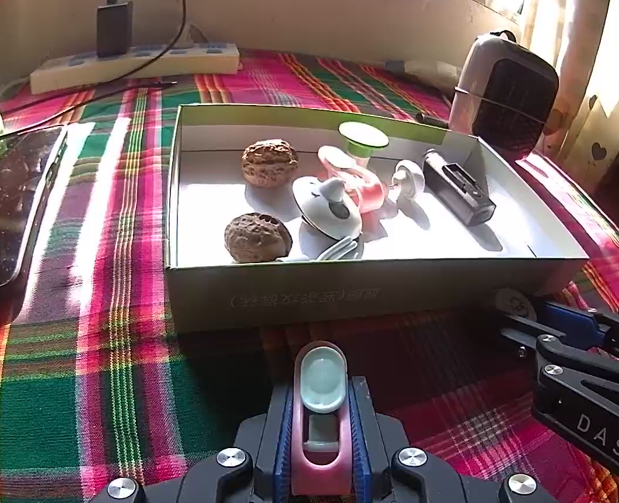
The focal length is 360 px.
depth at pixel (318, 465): 87 millimetres
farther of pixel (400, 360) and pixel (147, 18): Pixel (147, 18)
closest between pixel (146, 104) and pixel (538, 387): Pixel (538, 387)
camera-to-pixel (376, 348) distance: 148 millimetres
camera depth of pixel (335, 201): 181 millimetres
